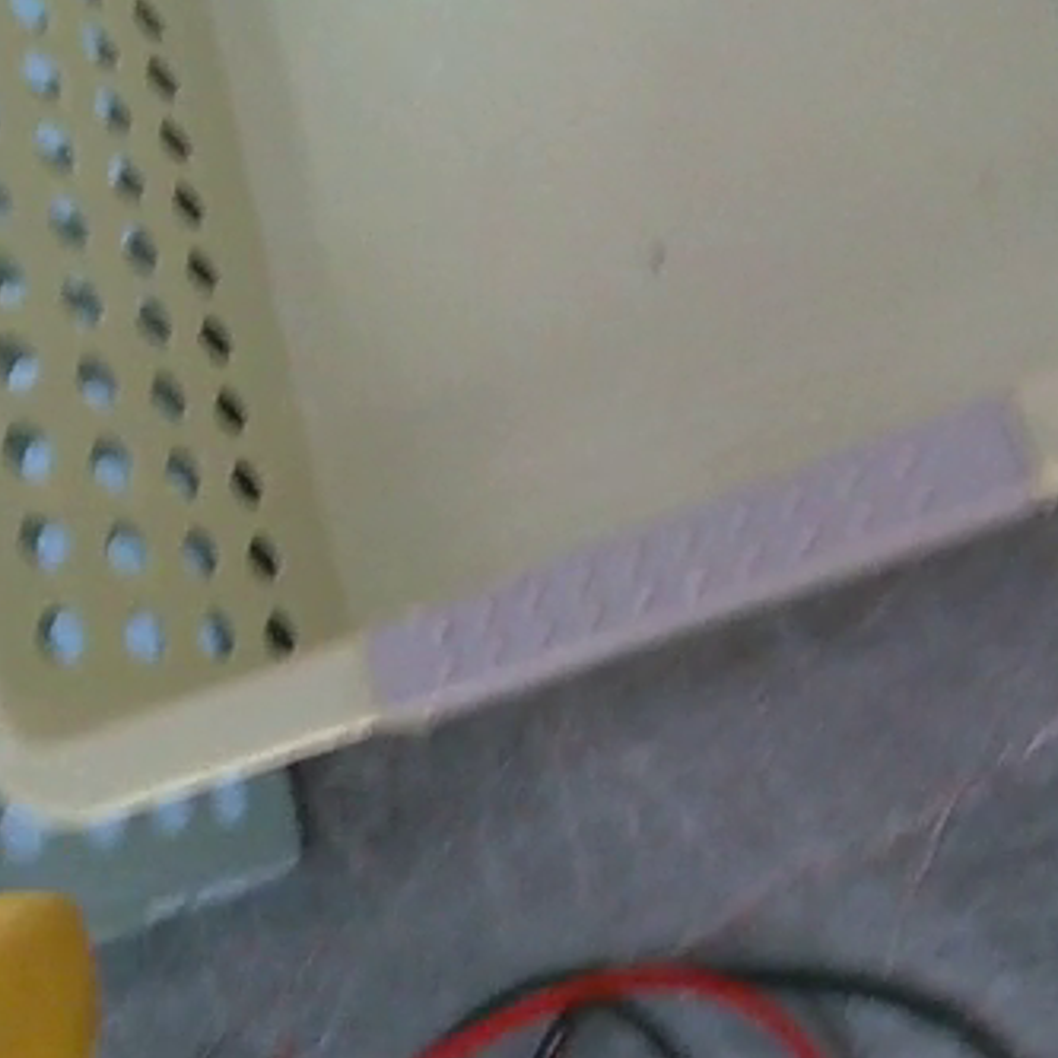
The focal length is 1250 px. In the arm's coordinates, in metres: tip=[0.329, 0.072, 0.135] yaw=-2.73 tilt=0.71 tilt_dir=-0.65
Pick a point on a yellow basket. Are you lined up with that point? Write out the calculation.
Yellow basket: at (509, 211)
Going straight down, the gripper lands at: (966, 809)
Gap right in the picture ≈ -0.083 m
Gap up in the picture ≈ 0.112 m
Picture right, in the arm's axes = (cos(yaw), sin(yaw)) = (cos(-2.73), sin(-2.73)) = (-0.916, -0.400)
Picture up, in the arm's axes = (-sin(yaw), cos(yaw)) = (0.400, -0.916)
Move = gap right * picture right + gap up * picture up = -0.083 * (-0.916, -0.400) + 0.112 * (0.400, -0.916) = (0.121, -0.069) m
Goal = tip + move = (0.329, 0.072) + (0.121, -0.069) = (0.450, 0.003) m
Length of the move = sqrt(0.121^2 + (-0.069)^2) = 0.139 m
Lined up (within 0.02 m)? 0.139 >= 0.02, so no
